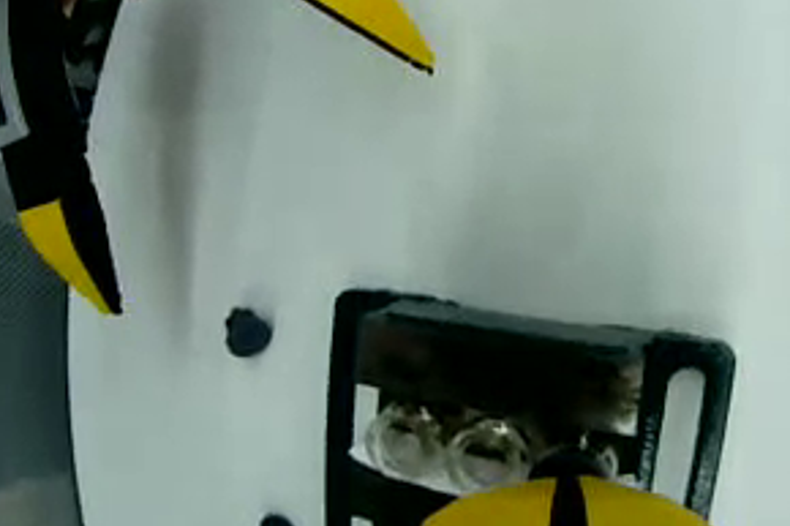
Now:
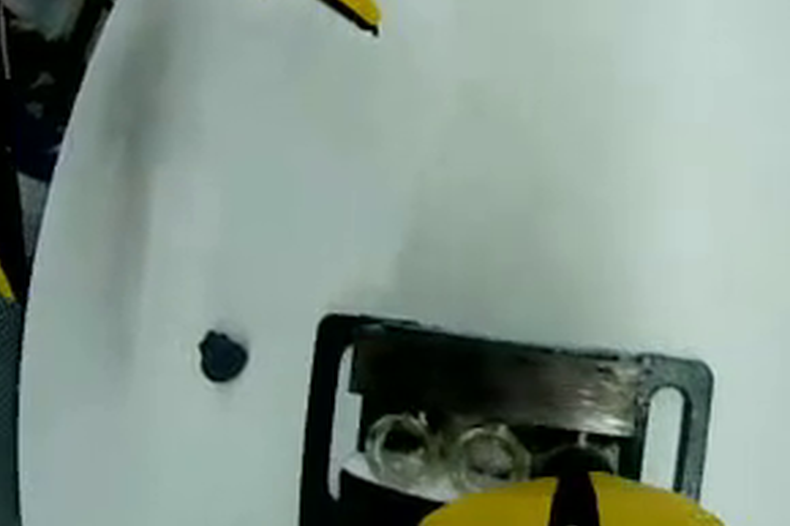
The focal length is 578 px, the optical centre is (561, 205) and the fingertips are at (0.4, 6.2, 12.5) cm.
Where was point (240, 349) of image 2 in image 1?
[264, 325]
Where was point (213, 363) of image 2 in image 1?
[239, 339]
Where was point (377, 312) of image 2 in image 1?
[393, 286]
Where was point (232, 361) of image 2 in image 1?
[258, 336]
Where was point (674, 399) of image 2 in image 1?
[694, 379]
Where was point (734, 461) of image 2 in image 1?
[755, 447]
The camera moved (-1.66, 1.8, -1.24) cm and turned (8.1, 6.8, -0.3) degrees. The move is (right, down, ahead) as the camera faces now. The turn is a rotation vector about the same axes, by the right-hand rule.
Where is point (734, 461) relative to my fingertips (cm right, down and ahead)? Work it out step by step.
Match in image 1: (755, 447)
Lens distortion: large, but it has little effect on this depth
With the camera's turn undone = (755, 447) rotated by (-8.1, -6.8, 0.3) degrees = (691, 541)
Disparity in y = 541 - 461 = 80 px
Pixels from centre = 541 - 205 = 336 px
Depth = (focal length * move down - pixels from centre * move ahead) / disparity = (578 * 1.8 - 336 * (-1.24)) / 80 = (1040.4 - (-416.64)) / 80 = 1457.04 / 80 = 18.2 cm
Right of the camera ≈ 6.0 cm
Down from the camera ≈ 8.9 cm
From the fingertips = (right, down, depth) - fingertips = (6.0, 8.9, 18.2) - (0.4, 6.2, 12.5) = (5.6, 2.7, 5.7) cm
Between the fingers? no
